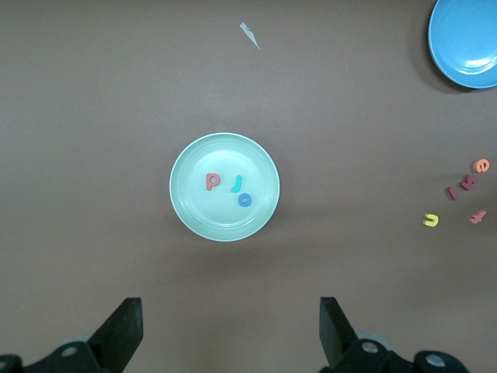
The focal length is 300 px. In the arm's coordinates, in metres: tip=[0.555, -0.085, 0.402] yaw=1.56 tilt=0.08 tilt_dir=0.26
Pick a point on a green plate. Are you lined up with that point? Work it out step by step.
Green plate: at (225, 179)
Where the gripper would land: (241, 188)
Error right in the image ≈ -0.028 m
Error up in the image ≈ 0.019 m
Image right, in the arm's axes = (cos(yaw), sin(yaw)) = (cos(1.56), sin(1.56)) = (0.011, 1.000)
Image up, in the arm's axes = (-sin(yaw), cos(yaw)) = (-1.000, 0.011)
Move = error right × image right + error up × image up = -0.028 × (0.011, 1.000) + 0.019 × (-1.000, 0.011) = (-0.019, -0.028) m
Goal = tip + move = (0.555, -0.085) + (-0.019, -0.028) = (0.536, -0.113) m
Length of the move = √((-0.019)² + (-0.028)²) = 0.034 m
Lined up (within 0.02 m)? 0.034 ≥ 0.02, so no
